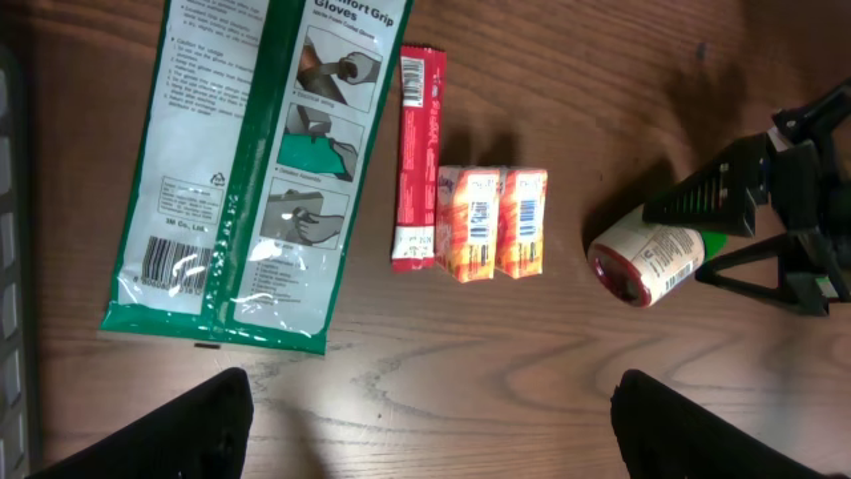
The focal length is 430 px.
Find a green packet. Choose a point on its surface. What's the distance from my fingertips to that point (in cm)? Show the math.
Where the fingertips would meet: at (424, 393), depth ≈ 9.5 cm
Green packet: at (255, 159), depth ≈ 26.6 cm
Ahead = object depth - fingertip depth = 26.6 - 9.5 = 17.1 cm
Right of the fingertips ≈ -10.6 cm
Down from the fingertips ≈ -8.4 cm
Total distance = sqrt(ahead^2 + right^2 + down^2) = sqrt(17.1^2 + (-10.6)^2 + (-8.4)^2) = 21.8 cm
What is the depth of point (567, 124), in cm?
34.4
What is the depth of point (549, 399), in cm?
39.6
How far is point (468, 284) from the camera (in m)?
0.347
